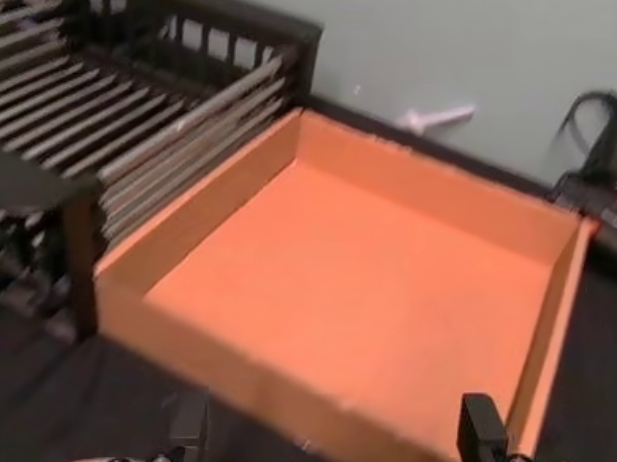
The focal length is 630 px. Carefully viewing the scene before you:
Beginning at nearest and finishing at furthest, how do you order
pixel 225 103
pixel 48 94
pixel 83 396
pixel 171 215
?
pixel 83 396 < pixel 171 215 < pixel 225 103 < pixel 48 94

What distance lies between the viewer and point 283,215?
0.396 metres

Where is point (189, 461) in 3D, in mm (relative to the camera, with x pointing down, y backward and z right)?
(59, -159, -30)

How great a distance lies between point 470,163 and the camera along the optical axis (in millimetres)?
482

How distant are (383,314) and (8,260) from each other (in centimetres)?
19.3

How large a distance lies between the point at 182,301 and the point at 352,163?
160mm

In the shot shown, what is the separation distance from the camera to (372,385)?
300 millimetres

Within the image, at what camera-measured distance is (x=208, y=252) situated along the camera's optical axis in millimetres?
359

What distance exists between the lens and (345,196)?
42.1 cm

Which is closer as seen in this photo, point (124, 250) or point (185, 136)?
point (124, 250)

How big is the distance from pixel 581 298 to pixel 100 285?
274 millimetres

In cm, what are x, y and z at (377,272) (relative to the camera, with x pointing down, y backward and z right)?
(2.4, -36.5, 4.0)

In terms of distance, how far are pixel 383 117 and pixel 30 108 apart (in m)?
0.275

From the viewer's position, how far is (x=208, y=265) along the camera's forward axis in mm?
350

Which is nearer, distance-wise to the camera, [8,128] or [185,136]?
[185,136]

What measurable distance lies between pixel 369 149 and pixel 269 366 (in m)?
0.201

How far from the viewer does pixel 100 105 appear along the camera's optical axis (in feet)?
1.493

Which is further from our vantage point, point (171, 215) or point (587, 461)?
point (171, 215)

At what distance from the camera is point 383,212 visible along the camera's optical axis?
0.414 m

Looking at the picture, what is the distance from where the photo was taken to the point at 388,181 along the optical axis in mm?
418

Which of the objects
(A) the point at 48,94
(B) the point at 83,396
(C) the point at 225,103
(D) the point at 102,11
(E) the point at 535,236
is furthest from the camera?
(D) the point at 102,11

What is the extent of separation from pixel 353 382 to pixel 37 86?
326mm

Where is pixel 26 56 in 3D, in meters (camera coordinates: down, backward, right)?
(-0.130, -0.462, -0.210)
